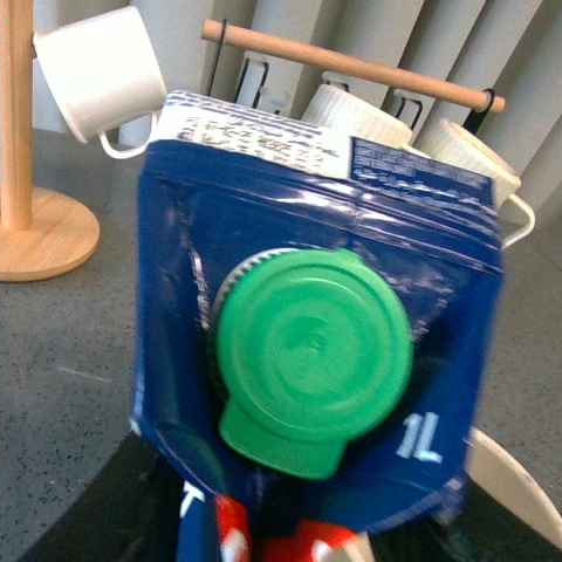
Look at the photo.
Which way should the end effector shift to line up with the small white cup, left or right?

Left

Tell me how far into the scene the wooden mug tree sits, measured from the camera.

33.4 cm

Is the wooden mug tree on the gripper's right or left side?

Left

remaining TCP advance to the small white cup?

23.4 cm

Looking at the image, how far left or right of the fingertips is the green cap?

Right 0.5 cm

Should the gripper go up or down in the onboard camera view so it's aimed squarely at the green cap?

Up

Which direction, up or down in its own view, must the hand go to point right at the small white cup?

Up

